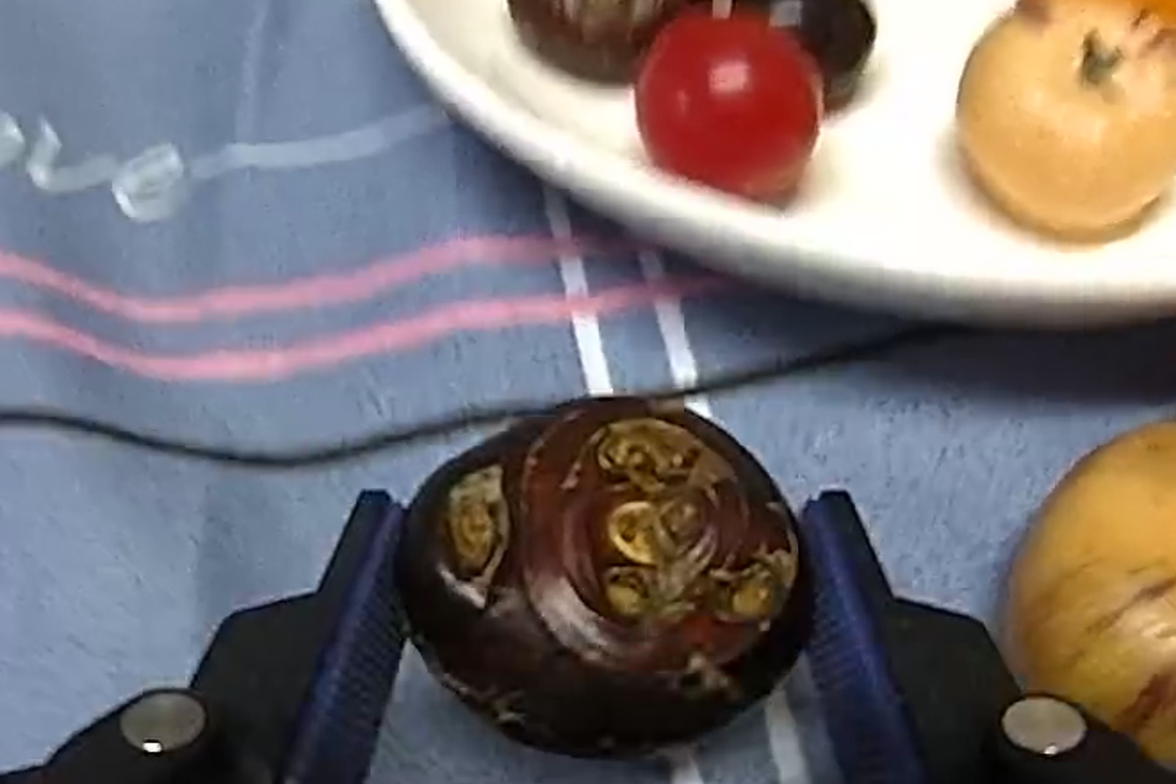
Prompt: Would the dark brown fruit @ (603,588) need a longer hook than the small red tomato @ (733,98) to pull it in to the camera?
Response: no

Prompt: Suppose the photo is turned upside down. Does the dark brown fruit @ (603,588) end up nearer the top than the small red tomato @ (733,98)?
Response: yes

